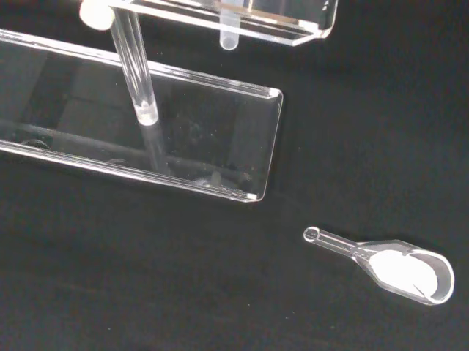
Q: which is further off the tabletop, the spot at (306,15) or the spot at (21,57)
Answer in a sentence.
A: The spot at (306,15) is higher.
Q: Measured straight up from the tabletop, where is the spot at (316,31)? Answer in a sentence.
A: It's 18.2 cm up.
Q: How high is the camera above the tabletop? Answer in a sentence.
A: It's 31.7 cm up.
